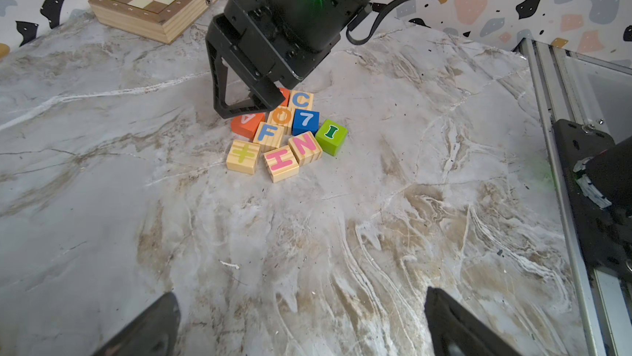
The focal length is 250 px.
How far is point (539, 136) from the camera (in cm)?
34.3
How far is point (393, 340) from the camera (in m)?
0.20
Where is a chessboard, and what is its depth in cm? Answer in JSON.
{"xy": [156, 2], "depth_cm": 37.0}
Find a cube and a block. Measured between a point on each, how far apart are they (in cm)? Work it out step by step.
Cube: at (305, 146), depth ≈ 27.5 cm
Block: at (331, 134), depth ≈ 28.1 cm
Offset across the image ≈ 3.3 cm
Depth offset = 28.1 - 27.5 = 0.6 cm
Total distance = √(offset across the image² + depth offset²) = √(3.3² + 0.6²) = 3.4 cm
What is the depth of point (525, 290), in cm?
23.2
